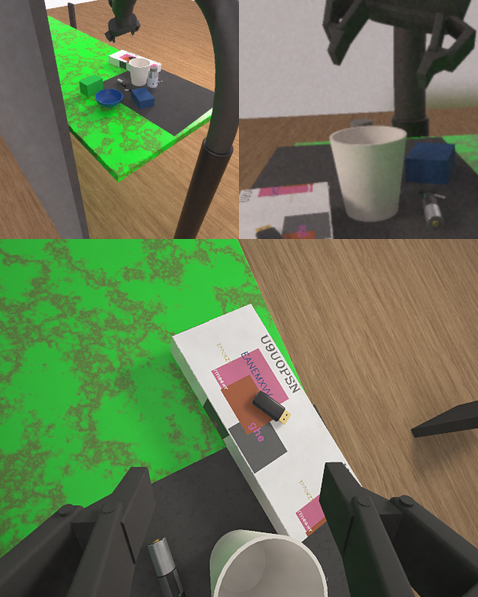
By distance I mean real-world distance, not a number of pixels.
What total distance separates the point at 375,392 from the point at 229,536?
4.231ft

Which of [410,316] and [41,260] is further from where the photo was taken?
[410,316]

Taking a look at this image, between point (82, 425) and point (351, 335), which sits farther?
point (351, 335)

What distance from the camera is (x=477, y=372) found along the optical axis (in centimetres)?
155.5

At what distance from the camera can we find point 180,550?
0.277 metres

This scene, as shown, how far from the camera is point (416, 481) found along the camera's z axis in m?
1.283

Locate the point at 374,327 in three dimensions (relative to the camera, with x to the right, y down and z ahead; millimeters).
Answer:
(711, -478, 1413)

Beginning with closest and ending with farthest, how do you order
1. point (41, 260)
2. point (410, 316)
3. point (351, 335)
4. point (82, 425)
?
point (82, 425)
point (41, 260)
point (351, 335)
point (410, 316)

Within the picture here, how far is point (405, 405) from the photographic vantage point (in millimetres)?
1360

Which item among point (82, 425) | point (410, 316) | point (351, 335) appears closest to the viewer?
point (82, 425)

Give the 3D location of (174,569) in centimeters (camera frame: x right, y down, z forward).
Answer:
(-6.3, 14.7, 25.9)

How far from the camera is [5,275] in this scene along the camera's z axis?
0.942 feet

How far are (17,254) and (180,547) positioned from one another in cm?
36.4

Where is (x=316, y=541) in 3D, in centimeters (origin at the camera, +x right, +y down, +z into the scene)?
(9.2, 14.7, 31.8)

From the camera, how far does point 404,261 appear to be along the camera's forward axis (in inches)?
62.29

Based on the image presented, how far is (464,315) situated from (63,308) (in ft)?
6.924

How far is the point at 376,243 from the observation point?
155.1 centimetres

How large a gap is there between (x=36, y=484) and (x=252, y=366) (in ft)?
0.807

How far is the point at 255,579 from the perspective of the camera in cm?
28.7

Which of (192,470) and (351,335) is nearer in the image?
(192,470)

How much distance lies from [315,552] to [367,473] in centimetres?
103.4

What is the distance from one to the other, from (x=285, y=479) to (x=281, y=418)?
0.212 feet

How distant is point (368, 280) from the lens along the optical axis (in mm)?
1472
